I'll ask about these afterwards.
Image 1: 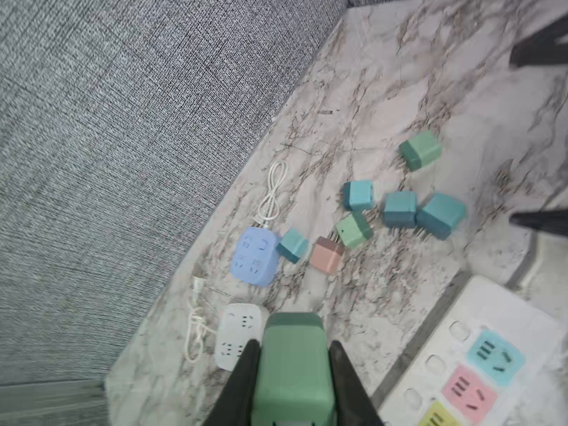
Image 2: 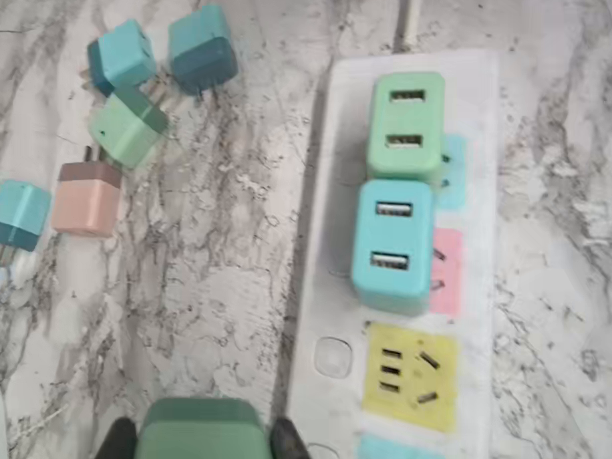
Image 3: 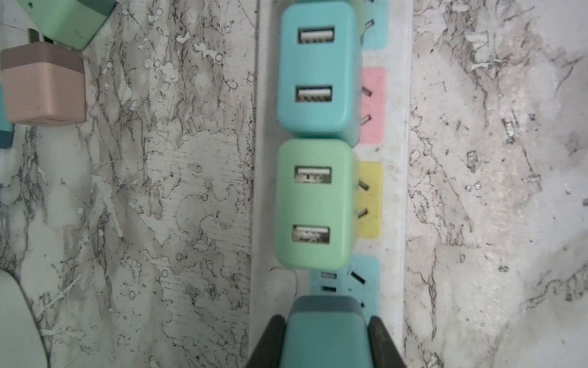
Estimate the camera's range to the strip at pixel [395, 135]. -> 12.5 cm
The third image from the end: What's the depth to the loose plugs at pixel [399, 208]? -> 32.9 cm
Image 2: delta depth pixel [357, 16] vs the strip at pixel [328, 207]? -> 5.6 cm
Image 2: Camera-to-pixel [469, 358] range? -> 20.4 cm
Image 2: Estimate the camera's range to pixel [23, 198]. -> 29.3 cm
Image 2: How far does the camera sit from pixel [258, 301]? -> 26.0 cm
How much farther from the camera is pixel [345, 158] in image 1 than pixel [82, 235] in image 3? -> 22.7 cm
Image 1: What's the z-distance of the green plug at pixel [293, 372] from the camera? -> 7.6 cm
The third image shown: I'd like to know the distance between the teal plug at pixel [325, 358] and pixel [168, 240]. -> 15.9 cm
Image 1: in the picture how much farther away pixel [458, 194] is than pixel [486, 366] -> 9.9 cm
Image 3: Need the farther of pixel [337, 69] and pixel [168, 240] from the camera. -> Pixel [168, 240]
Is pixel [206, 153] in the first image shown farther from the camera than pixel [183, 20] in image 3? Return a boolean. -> True
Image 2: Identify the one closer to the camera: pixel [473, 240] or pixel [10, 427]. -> Pixel [473, 240]
